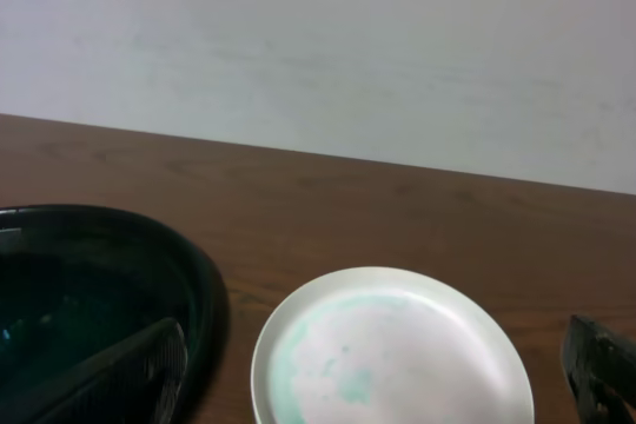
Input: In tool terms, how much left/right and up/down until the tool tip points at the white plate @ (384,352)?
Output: 1.3 cm to the right and 14.4 cm down
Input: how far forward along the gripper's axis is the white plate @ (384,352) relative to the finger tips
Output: ~14.4 cm
